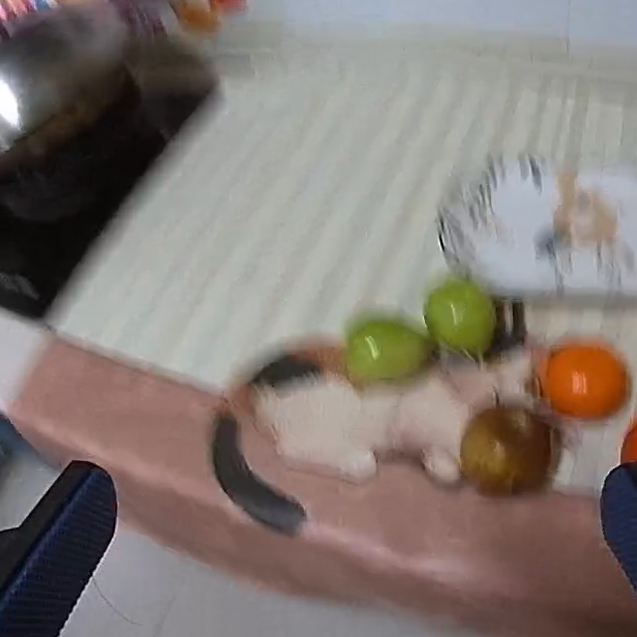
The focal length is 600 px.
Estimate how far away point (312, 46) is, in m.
0.72
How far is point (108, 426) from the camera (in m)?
0.46
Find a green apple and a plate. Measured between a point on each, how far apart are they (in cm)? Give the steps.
Green apple: pixel (461, 313), depth ≈ 43.1 cm
Plate: pixel (531, 226), depth ≈ 52.2 cm
Offset across the image ≈ 11.2 cm
Depth offset = 52.2 - 43.1 = 9.1 cm
Straight-line distance = √(offset across the image² + depth offset²) = √(11.2² + 9.1²) = 14.4 cm
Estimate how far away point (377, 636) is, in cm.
98.7
